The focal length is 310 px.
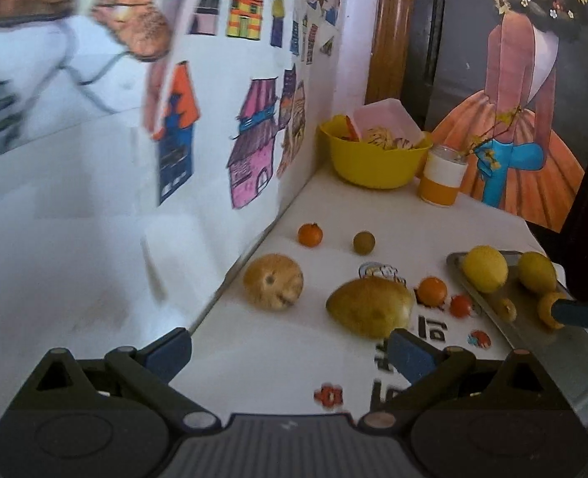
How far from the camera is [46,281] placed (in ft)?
0.317

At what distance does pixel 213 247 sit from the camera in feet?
0.723

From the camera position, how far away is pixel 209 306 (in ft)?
0.863

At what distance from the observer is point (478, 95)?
2.256 ft

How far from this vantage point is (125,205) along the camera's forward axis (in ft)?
0.452

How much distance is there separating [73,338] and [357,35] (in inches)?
27.26

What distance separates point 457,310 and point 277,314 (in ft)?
0.608

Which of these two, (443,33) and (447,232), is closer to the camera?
(447,232)

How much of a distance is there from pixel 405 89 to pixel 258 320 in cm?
77.8

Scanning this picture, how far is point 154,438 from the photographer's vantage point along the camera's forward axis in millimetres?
48

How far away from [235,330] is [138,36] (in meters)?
0.220

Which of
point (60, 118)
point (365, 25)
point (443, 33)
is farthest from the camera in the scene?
point (443, 33)

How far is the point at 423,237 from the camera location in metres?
0.424

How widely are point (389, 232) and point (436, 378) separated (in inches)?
14.42

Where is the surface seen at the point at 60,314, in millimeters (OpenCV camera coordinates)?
(-105, 33, 106)

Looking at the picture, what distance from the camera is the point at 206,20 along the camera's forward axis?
142 millimetres

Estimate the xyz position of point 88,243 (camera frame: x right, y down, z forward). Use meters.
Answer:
(-0.094, 0.001, 0.119)

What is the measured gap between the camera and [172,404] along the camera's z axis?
0.200ft

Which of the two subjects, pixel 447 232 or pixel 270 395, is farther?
pixel 447 232

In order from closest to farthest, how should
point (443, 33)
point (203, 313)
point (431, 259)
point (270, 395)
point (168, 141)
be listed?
point (168, 141)
point (270, 395)
point (203, 313)
point (431, 259)
point (443, 33)

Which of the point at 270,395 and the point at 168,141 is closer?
the point at 168,141

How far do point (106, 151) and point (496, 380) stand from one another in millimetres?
167

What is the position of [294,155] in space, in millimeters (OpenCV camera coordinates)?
(0, -103, 372)
